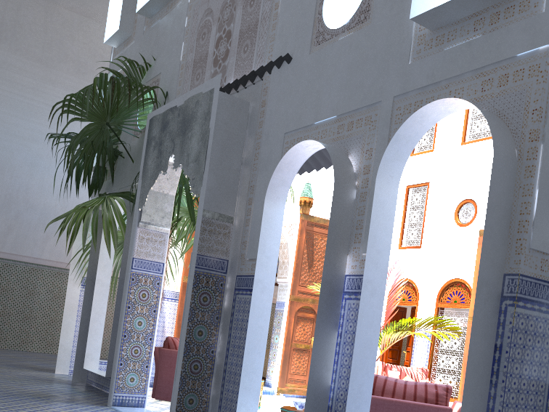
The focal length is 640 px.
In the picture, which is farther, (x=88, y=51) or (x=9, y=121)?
(x=88, y=51)

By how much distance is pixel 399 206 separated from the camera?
9.84 m

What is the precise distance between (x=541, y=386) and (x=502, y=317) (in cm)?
34

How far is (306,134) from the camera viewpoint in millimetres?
3884

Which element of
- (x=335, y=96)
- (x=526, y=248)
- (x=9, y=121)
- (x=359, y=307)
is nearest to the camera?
(x=526, y=248)

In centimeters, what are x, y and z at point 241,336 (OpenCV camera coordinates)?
(-21, 83, 400)

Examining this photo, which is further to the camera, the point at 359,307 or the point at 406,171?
the point at 406,171

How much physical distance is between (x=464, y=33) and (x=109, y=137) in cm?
397

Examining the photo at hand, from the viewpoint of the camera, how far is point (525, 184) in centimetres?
252

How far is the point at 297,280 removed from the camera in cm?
866

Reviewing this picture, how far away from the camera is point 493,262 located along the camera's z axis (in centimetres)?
246

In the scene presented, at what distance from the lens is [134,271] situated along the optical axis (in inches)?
201

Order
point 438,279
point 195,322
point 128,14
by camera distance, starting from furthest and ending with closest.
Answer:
point 438,279
point 128,14
point 195,322

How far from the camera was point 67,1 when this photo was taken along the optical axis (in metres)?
9.97

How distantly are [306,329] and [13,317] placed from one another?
4346 millimetres

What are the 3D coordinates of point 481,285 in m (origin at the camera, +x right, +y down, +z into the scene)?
(0.79, 0.30, 2.42)

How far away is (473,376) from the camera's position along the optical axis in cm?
236

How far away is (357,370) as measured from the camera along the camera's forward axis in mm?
2881

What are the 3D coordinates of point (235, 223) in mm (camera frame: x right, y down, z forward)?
(-266, 122, 4400)

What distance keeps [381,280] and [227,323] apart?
151 centimetres

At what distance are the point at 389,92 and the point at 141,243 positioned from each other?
8.54ft

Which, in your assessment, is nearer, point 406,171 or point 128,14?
point 128,14

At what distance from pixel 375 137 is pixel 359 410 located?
4.50 ft
